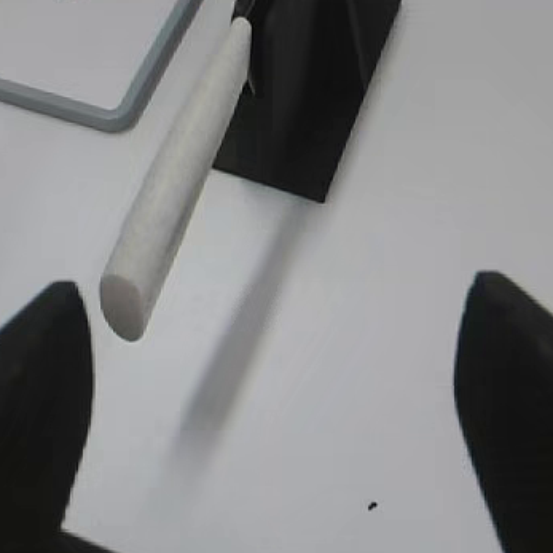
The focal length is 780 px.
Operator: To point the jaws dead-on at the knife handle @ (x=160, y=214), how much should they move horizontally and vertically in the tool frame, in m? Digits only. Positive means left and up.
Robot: [+0.036, -0.044]
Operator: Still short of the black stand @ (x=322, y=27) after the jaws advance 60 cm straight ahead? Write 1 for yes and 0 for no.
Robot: 0
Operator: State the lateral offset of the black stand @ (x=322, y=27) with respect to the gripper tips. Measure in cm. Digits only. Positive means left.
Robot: -2.8
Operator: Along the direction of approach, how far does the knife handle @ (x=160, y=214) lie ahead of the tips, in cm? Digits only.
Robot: 13.1
